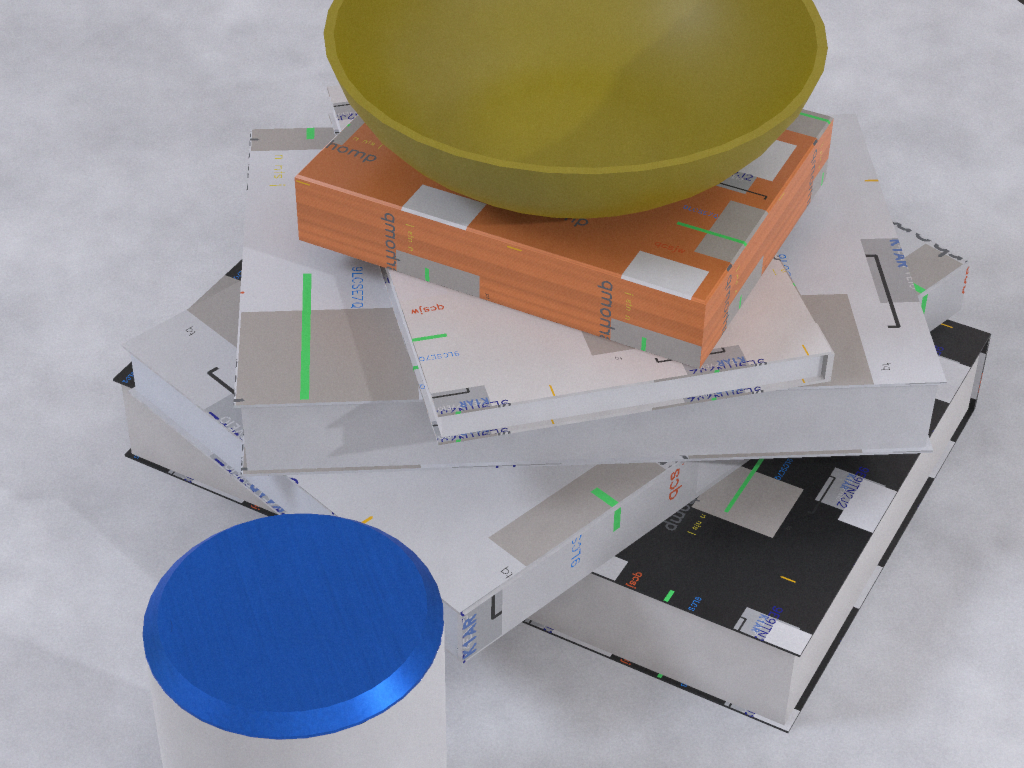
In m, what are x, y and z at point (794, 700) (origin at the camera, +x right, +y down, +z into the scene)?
(0.085, 0.095, 0.616)

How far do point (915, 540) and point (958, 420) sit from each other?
0.194ft

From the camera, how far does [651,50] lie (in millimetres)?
657

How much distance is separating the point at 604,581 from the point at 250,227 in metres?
0.163

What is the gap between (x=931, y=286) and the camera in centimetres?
68.8

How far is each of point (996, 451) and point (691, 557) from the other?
0.147 meters

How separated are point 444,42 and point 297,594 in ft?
0.718

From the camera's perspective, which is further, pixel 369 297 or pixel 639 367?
pixel 369 297

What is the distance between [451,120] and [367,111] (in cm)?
6.6

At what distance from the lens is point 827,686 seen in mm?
628

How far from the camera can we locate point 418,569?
51.2cm

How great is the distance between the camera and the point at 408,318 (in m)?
0.608

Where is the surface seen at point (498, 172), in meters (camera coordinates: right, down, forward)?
(-0.004, -0.057, 0.554)

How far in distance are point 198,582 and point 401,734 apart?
6.4 centimetres

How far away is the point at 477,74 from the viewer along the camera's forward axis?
65.1 cm

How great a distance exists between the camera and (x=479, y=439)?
0.612 meters

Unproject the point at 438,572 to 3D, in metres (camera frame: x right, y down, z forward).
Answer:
(-0.021, 0.054, 0.585)

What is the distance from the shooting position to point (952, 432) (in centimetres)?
71.1

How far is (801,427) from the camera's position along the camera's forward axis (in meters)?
0.617
